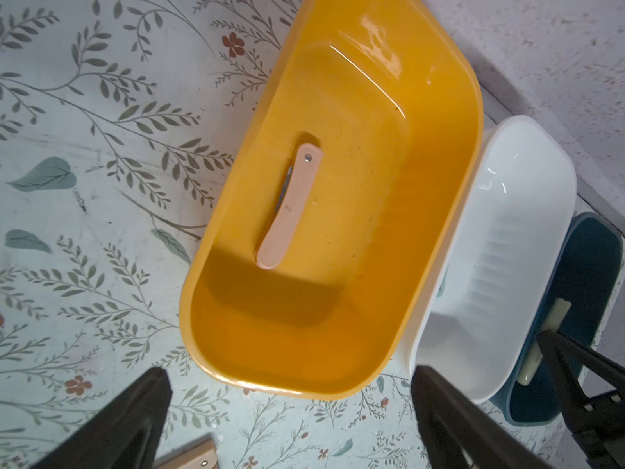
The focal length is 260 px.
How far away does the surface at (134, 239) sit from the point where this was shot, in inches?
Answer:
Approx. 6.9 in.
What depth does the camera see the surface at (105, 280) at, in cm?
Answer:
Approx. 17.0 cm.
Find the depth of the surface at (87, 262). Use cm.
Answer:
Approx. 16.4 cm.
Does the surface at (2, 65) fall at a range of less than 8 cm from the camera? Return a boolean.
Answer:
False
